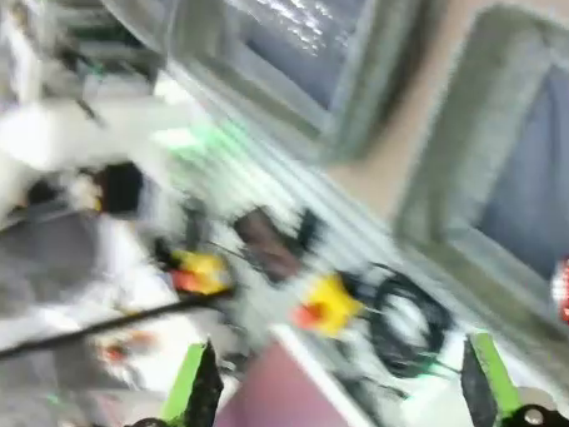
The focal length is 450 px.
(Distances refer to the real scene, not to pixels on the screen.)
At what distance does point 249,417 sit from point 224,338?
0.190 metres

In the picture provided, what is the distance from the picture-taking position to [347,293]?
0.686 metres

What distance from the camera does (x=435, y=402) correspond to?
0.522m

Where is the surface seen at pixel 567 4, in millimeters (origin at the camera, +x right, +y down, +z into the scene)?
(222, -172, 287)

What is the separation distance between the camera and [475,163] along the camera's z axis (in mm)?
368

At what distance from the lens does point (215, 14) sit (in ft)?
1.828

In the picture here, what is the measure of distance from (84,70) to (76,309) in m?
1.432

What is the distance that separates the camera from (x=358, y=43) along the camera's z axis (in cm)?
34.8

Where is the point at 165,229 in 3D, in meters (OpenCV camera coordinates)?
(-0.307, 0.040, 1.145)

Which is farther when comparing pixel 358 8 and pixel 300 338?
pixel 300 338

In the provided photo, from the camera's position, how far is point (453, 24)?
370 mm

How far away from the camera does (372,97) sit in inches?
15.31

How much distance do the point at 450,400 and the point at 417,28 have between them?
443mm

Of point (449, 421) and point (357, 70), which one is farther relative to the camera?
point (449, 421)

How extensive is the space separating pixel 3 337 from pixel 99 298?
518 millimetres

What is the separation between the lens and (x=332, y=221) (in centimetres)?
72.9

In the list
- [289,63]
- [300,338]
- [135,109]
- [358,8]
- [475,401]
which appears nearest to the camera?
[475,401]

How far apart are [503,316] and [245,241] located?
470 mm

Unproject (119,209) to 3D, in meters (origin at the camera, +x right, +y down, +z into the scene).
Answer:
(-0.794, -0.022, 2.085)

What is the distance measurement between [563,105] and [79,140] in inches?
31.13

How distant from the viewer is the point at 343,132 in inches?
15.69

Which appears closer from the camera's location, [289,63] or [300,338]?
[289,63]

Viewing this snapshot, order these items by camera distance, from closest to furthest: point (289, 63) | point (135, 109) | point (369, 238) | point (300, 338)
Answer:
point (289, 63), point (369, 238), point (300, 338), point (135, 109)
